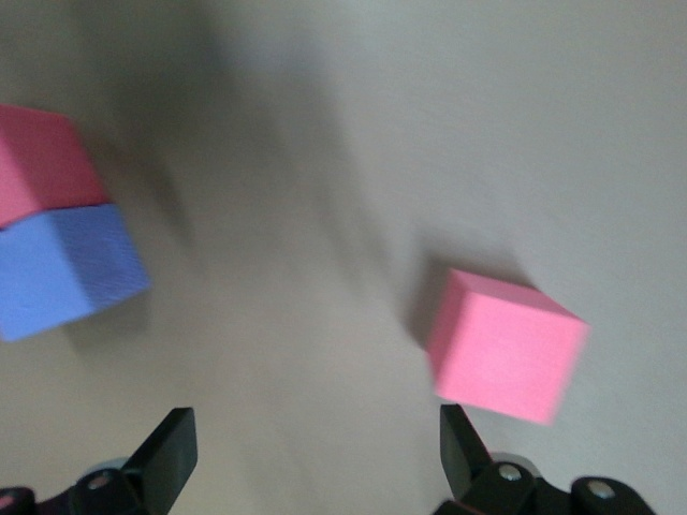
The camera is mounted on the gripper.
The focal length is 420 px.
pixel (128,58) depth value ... 25.2 centimetres.
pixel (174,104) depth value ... 25.6 centimetres.
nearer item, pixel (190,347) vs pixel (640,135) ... Pixel (640,135).
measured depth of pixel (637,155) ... 24.2 centimetres.
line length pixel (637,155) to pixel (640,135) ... 1.1 centimetres.
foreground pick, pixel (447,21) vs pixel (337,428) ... Pixel (447,21).
